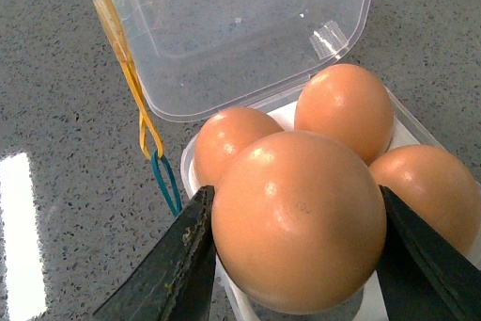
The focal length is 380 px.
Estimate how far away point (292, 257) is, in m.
0.076
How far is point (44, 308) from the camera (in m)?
0.161
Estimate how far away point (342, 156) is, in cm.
8.6
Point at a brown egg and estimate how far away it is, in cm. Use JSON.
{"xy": [299, 214], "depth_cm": 7.7}
